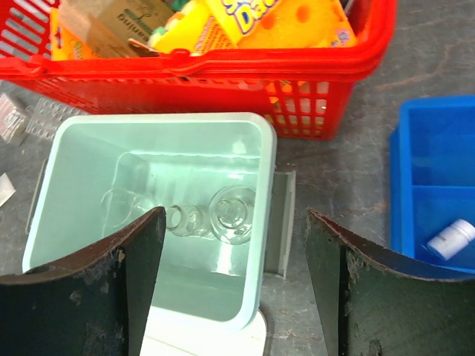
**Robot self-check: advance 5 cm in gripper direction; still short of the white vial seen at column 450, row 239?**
Yes.

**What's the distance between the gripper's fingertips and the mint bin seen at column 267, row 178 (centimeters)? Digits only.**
13.1

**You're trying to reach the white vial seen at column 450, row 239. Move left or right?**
right

